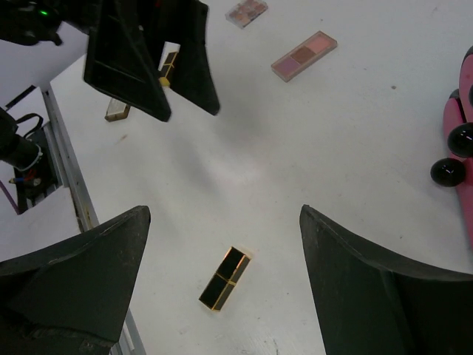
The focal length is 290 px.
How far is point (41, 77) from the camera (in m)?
0.810
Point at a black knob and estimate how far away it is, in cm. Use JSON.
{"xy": [447, 171], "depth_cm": 29.3}
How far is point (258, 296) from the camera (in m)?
0.341
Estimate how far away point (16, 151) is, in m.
0.578
